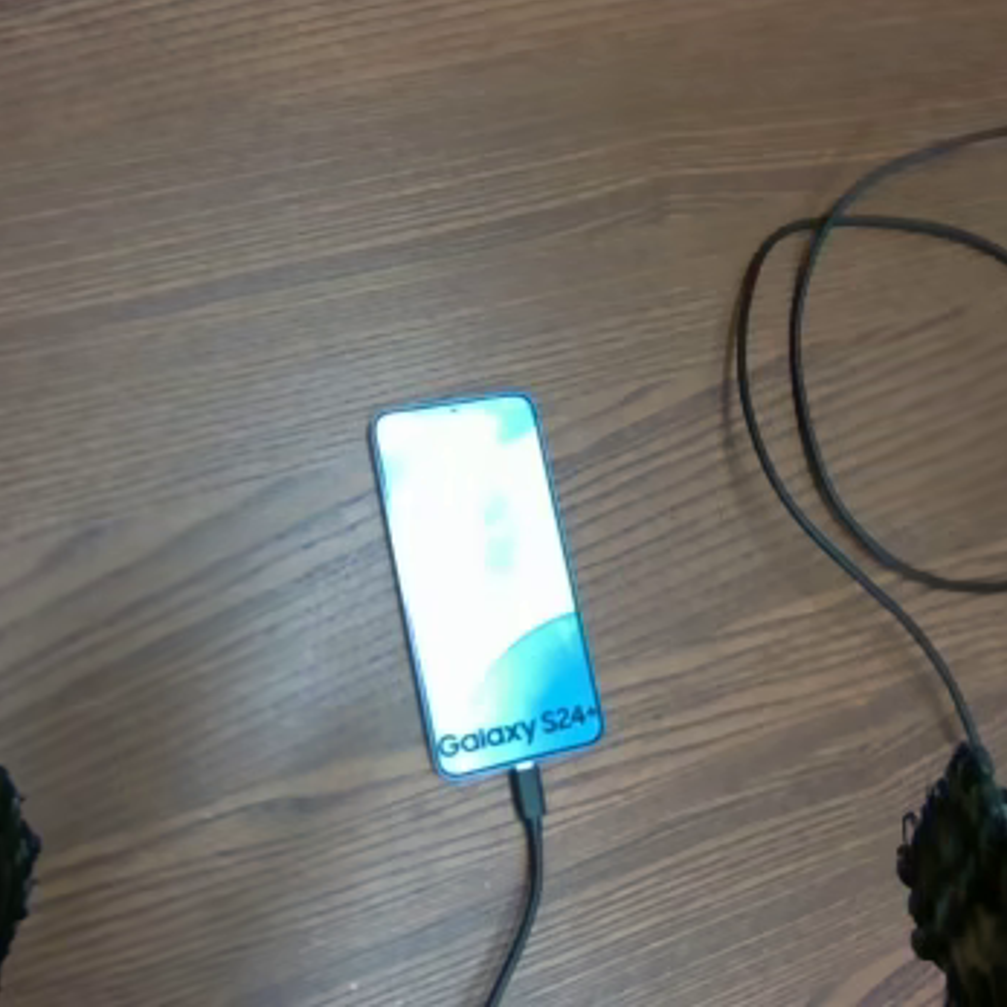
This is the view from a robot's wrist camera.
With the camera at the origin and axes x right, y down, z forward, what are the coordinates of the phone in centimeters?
-1.1, -1.2, 41.4

